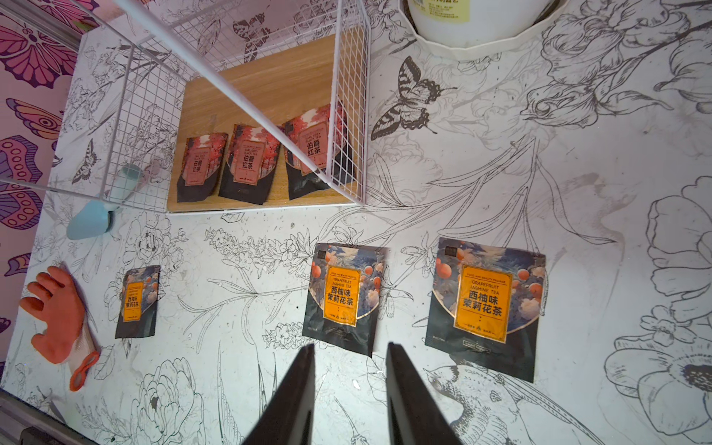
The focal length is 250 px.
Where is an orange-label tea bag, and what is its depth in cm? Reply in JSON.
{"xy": [342, 279], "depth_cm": 25.2}
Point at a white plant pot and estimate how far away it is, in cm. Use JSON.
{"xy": [495, 30], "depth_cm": 21.4}
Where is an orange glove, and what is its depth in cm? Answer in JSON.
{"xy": [65, 343], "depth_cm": 39.4}
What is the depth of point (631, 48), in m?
0.199
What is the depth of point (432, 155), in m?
0.244
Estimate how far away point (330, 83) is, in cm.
28.7
